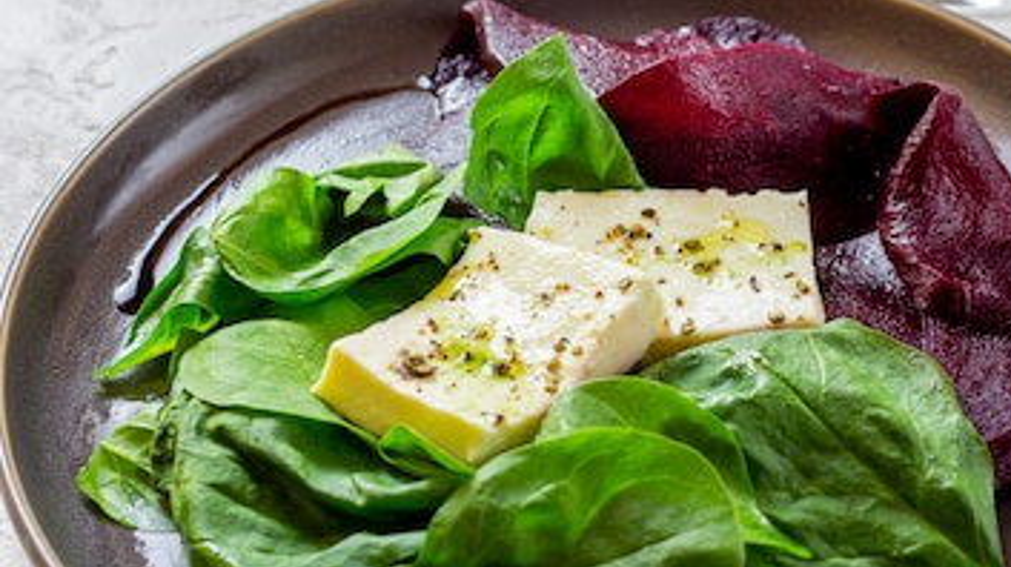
The estimated length of the feta cheese piece near <494, 345> is 0.058 metres.
